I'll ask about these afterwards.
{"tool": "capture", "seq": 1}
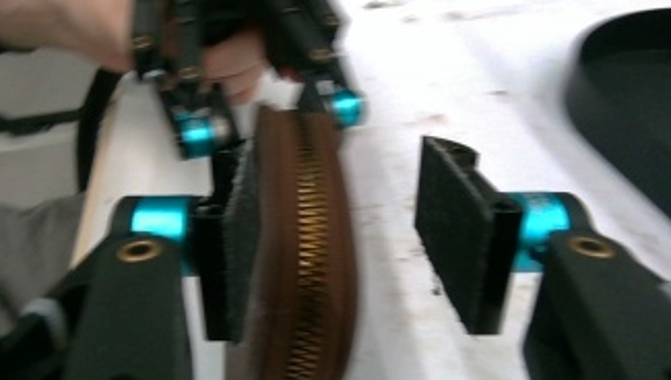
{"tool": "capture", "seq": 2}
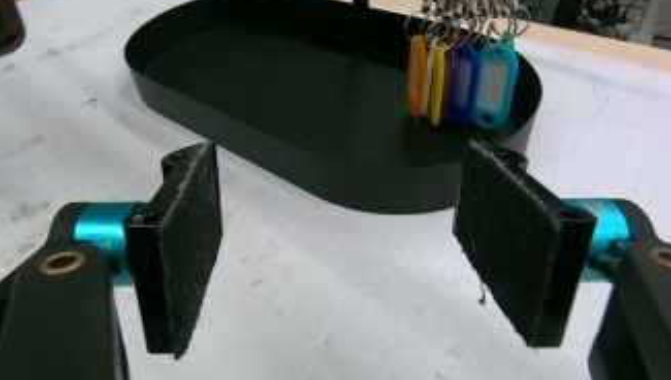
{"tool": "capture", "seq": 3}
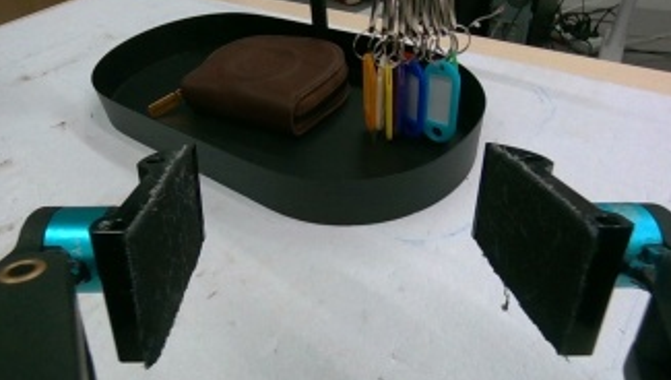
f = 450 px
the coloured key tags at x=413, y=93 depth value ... 251 mm
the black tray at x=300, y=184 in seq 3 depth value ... 216 mm
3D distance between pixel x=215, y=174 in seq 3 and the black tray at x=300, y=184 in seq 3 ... 66 mm
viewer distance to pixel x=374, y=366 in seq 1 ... 174 mm
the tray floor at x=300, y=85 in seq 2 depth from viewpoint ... 317 mm
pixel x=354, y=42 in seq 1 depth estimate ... 366 mm
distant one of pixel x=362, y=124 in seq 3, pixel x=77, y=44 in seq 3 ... Pixel x=77, y=44 in seq 3
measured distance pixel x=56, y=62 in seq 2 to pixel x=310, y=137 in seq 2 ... 266 mm
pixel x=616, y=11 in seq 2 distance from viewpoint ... 1711 mm
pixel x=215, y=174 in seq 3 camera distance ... 256 mm
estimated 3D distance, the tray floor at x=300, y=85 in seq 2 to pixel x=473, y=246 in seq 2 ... 233 mm
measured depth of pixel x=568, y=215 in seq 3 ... 83 mm
